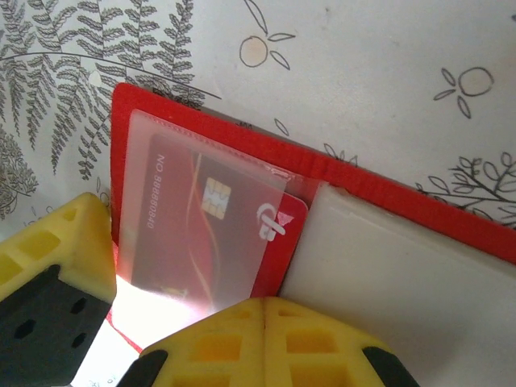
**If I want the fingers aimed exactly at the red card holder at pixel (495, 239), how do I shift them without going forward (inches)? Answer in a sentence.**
Getting the TCP in line with the red card holder at pixel (495, 239) takes 1.9 inches right and 1.4 inches up.

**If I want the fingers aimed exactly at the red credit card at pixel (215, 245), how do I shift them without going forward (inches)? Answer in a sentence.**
Getting the TCP in line with the red credit card at pixel (215, 245) takes 0.6 inches left and 0.6 inches up.

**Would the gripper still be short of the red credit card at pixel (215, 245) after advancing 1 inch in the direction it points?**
no

